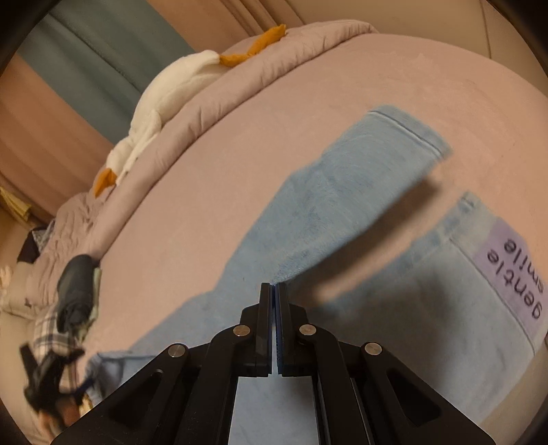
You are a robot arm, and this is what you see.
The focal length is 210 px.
* **farther object (the surface at (226, 191) | the surface at (344, 334)):** surface at (226, 191)
* **the surface at (338, 268) to the surface at (99, 177) dist (centimetres):** 87.3
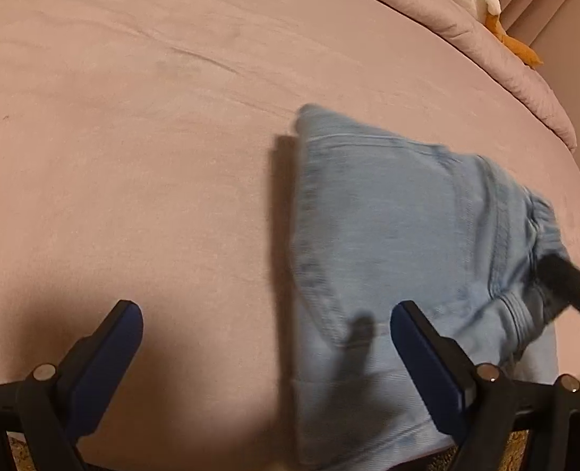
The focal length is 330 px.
* **farther object (the surface at (413, 285) | the surface at (341, 450)):** surface at (413, 285)
* **the surface at (34, 91) to the surface at (323, 9) dist (centimetres):** 36.4
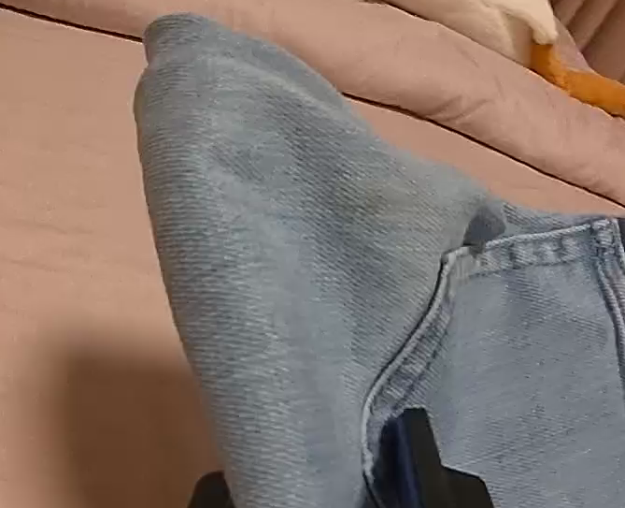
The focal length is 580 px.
* **farther object (the surface at (101, 307) | the surface at (404, 351)):** surface at (101, 307)
* **the surface at (404, 351) to the surface at (101, 307) dist (centimetres):** 22.0
